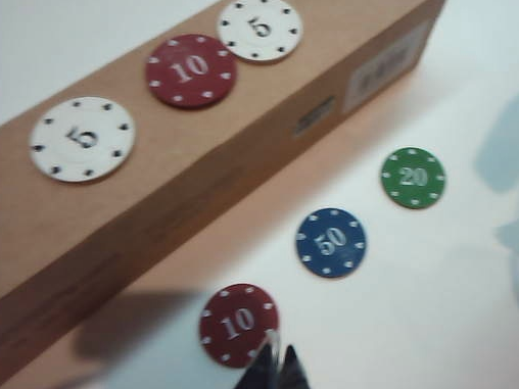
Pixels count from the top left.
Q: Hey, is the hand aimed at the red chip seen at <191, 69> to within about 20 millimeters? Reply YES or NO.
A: NO
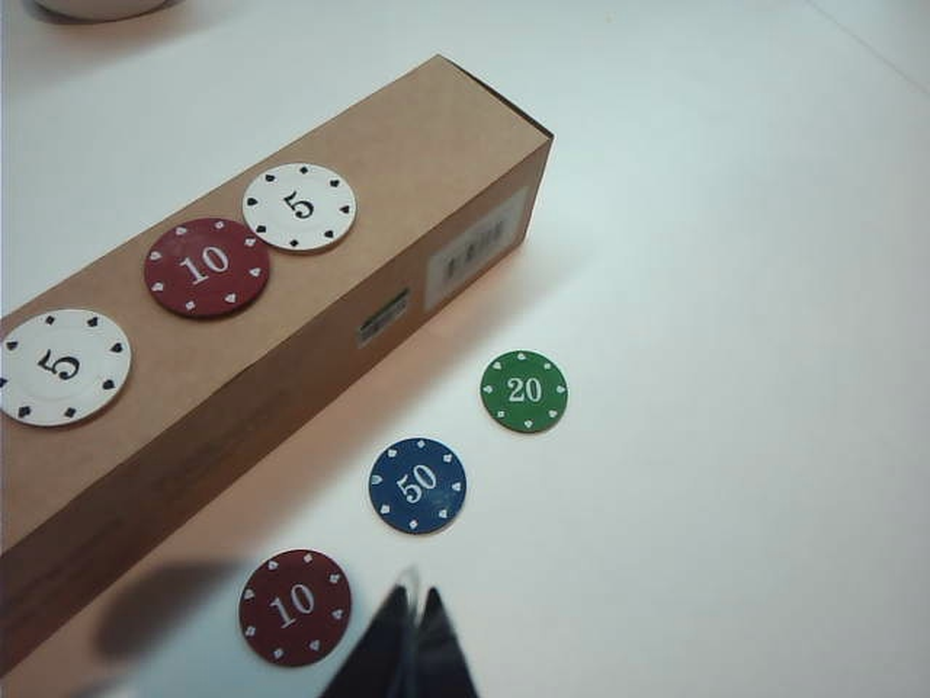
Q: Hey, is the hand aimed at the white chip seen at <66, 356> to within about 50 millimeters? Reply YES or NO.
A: NO
